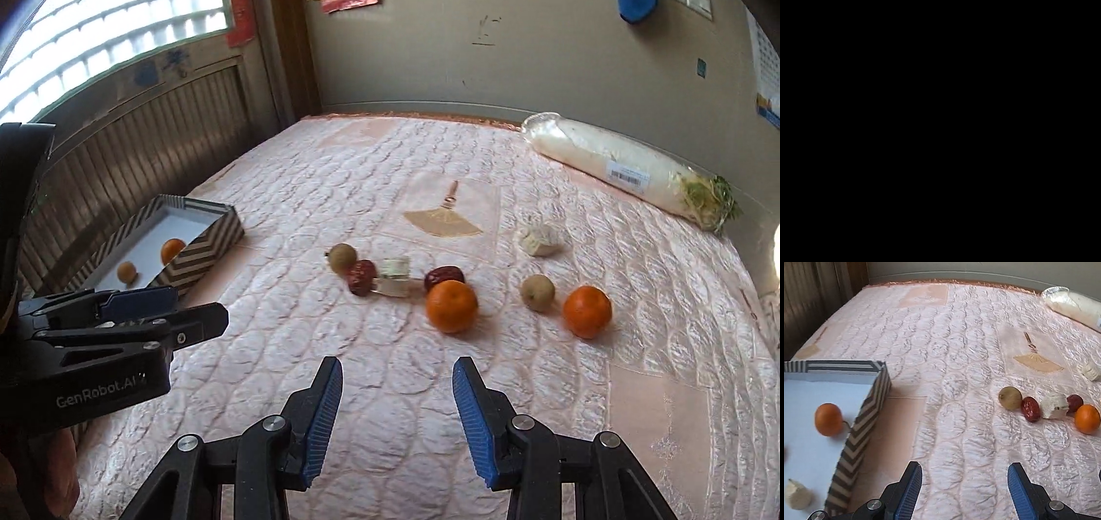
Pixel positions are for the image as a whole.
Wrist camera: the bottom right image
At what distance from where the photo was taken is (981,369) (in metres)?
0.242

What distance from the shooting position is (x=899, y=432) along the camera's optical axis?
0.185 m

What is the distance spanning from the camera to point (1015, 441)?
0.573ft

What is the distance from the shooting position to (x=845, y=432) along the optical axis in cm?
18.5

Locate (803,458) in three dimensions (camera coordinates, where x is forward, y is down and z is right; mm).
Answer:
(165, 64, -149)

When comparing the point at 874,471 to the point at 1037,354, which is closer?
the point at 874,471

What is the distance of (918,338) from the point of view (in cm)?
29.6

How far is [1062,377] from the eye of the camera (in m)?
0.237

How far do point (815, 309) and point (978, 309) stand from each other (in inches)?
18.71

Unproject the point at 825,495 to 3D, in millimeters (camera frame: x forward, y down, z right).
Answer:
(140, 88, -111)

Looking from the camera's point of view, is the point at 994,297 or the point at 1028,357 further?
the point at 994,297

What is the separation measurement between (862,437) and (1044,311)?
1.442 feet

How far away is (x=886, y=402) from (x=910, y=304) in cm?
27.0

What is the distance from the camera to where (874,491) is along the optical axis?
0.480 ft

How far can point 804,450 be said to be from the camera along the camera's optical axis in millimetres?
171

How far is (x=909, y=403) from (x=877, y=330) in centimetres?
17.8

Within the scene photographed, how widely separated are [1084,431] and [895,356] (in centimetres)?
25.2

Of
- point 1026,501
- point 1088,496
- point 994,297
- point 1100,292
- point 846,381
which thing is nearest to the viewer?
point 1026,501

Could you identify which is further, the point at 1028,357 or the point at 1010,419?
the point at 1028,357

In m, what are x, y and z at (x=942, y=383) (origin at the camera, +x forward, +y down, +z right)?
(0.228, -0.009, -0.001)

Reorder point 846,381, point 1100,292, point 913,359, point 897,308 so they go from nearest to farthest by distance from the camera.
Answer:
point 846,381
point 913,359
point 897,308
point 1100,292

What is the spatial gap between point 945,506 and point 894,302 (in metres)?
0.414

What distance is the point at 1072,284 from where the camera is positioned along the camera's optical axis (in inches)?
22.74
